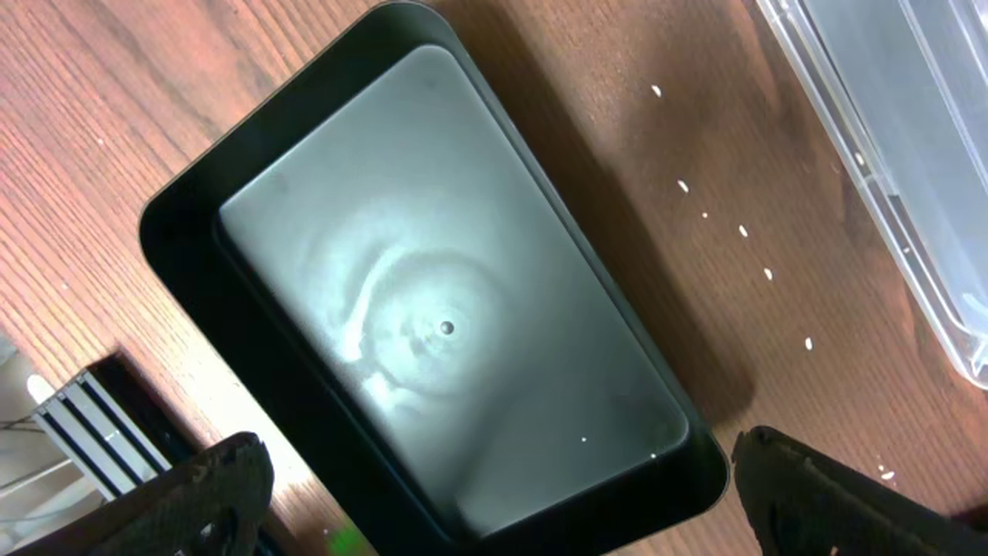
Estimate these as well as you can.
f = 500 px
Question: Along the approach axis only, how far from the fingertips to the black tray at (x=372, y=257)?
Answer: 17.7 cm

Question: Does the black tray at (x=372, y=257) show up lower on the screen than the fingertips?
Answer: no

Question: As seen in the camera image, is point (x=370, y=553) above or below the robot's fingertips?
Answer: below

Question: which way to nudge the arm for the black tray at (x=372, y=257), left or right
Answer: left

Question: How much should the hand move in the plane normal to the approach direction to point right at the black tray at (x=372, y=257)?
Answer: 6.7 cm left and 3.6 cm down

